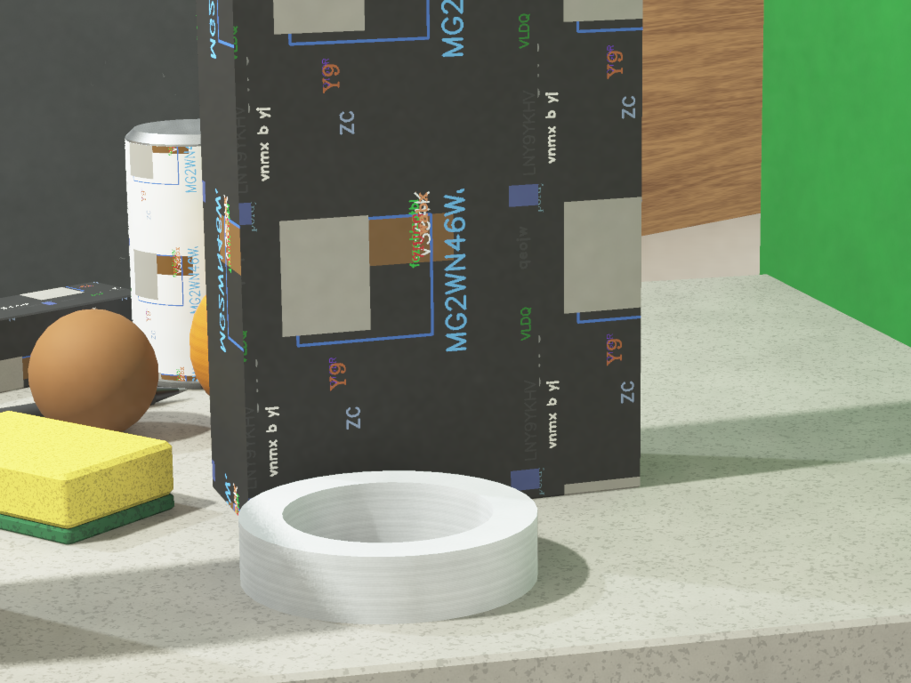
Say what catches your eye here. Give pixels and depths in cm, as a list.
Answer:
- ball [93,371]: 103.6 cm

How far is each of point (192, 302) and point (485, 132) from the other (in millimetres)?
260

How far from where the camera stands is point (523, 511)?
866 mm

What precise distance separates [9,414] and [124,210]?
2.266 feet

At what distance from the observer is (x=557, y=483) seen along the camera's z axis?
968mm

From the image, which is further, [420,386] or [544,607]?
[420,386]

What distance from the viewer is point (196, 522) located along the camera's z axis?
0.941m

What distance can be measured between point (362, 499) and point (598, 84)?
0.609 feet

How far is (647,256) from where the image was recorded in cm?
540.5

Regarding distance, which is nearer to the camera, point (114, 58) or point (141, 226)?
point (141, 226)

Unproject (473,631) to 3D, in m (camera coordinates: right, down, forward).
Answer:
(0.006, 0.098, 0.813)

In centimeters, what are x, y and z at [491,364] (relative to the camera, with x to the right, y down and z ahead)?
(1.4, 0.9, 94.9)

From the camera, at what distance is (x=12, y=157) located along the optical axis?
165.1 centimetres

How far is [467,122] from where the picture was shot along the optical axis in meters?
0.925

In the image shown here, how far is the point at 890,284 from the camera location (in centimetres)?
124.4

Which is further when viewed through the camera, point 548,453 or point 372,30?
point 548,453

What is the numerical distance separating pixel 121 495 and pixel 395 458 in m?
0.107

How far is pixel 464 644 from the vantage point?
802 mm
